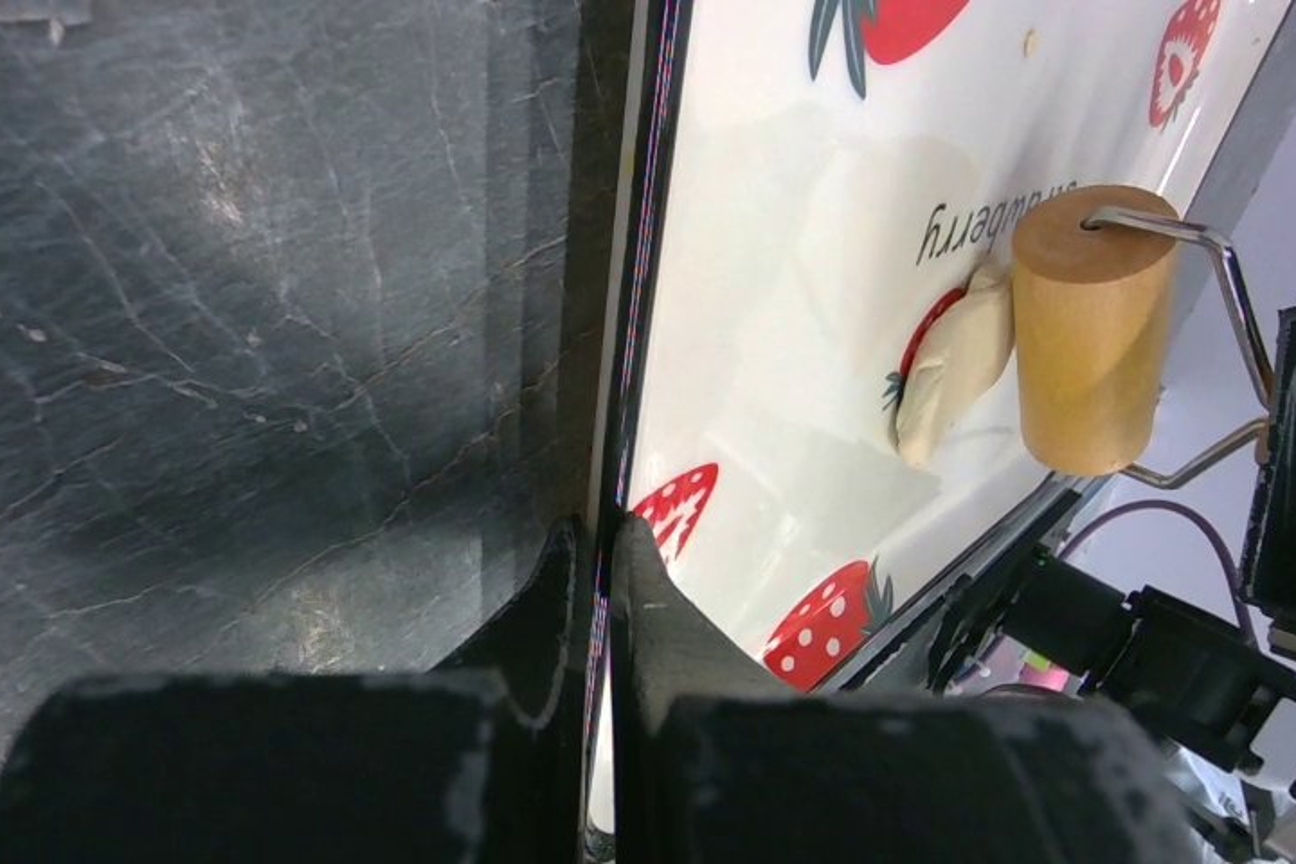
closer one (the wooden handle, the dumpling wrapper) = wooden handle
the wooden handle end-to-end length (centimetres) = 9
